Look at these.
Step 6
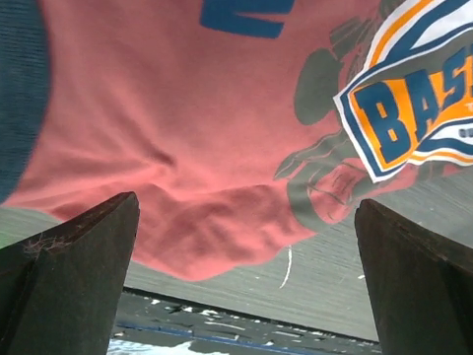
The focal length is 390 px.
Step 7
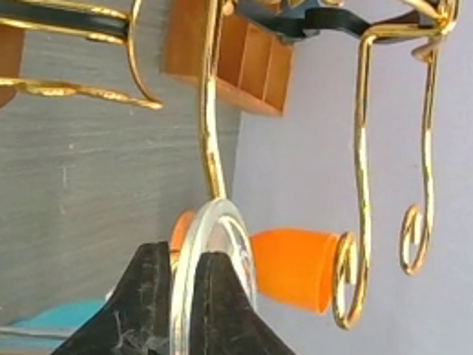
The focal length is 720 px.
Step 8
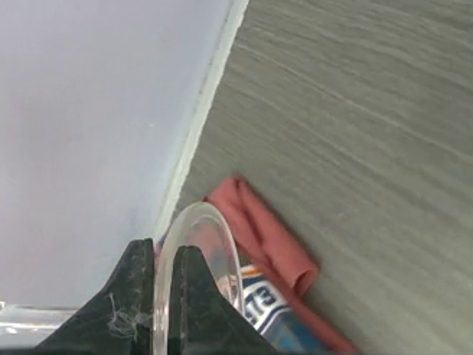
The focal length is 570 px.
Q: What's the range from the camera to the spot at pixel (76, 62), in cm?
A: around 37.1 cm
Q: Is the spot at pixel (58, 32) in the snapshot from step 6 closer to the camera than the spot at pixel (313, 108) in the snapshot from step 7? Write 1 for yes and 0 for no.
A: 1
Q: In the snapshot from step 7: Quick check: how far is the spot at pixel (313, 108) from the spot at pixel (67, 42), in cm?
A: around 44.7 cm
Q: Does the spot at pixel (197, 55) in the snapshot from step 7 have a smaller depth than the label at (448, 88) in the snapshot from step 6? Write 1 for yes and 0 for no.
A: 0
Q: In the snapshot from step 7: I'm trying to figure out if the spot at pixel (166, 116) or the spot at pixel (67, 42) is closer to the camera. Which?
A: the spot at pixel (67, 42)
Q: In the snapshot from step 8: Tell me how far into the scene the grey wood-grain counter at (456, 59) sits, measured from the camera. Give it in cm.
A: around 25.9 cm
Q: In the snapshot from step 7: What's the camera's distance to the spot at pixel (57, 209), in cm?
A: around 55.9 cm
